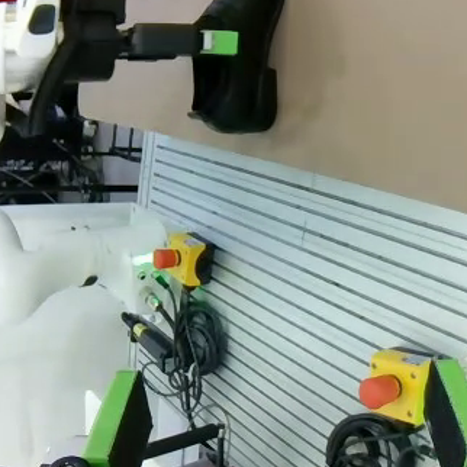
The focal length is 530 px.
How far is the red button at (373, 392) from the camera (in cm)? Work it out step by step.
Real size ≈ 4.8 cm
Endpoints: (359, 396), (399, 386)
Apparent size = √((399 - 359)² + (396 - 386)²) = 41 px
Depth = focal length · real size / apparent size = 530 · 4.8 / 41 = 62.0 cm
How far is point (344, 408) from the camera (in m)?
0.752
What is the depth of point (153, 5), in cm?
83.2
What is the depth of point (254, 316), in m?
0.893
